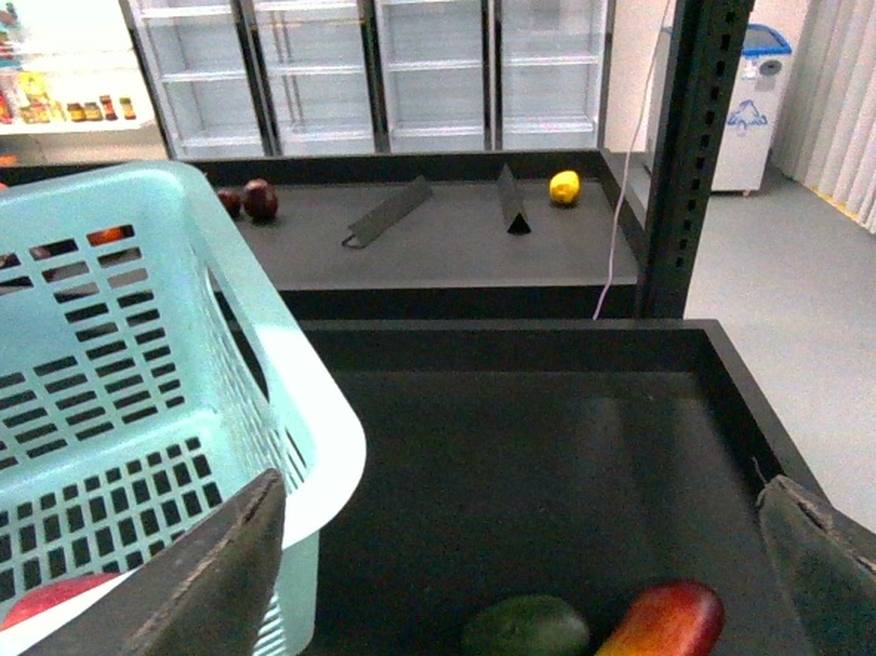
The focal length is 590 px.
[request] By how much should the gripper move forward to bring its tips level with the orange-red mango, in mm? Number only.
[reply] 196
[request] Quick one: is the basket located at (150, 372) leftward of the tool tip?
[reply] yes
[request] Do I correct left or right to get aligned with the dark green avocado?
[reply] right
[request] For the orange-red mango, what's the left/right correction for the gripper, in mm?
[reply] right: 125
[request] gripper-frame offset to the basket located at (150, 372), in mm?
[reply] left: 236, down: 142 and forward: 276
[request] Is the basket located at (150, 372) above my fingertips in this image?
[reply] yes
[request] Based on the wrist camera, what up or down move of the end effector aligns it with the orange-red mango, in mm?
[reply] down: 325
